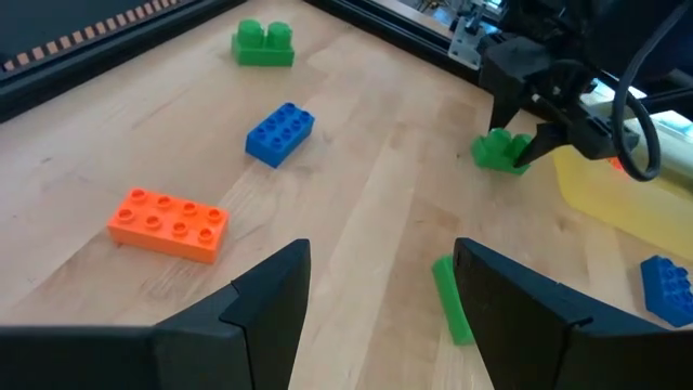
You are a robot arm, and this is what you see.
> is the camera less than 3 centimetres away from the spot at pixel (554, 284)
no
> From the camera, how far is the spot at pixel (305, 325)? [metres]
The spot at pixel (305, 325) sits about 0.224 metres away.
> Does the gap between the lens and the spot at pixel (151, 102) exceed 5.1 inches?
yes
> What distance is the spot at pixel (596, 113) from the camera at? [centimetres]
That's 29.1 centimetres.
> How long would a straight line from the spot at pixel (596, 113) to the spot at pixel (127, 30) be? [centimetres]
roughly 42.6 centimetres
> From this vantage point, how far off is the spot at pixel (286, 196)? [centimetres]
It's 28.5 centimetres away.
